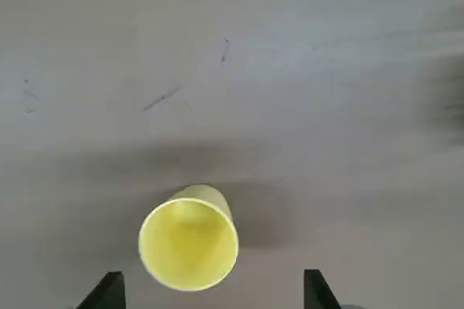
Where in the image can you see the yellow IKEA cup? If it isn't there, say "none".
column 189, row 242
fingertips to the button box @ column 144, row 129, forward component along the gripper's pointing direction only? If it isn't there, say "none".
none
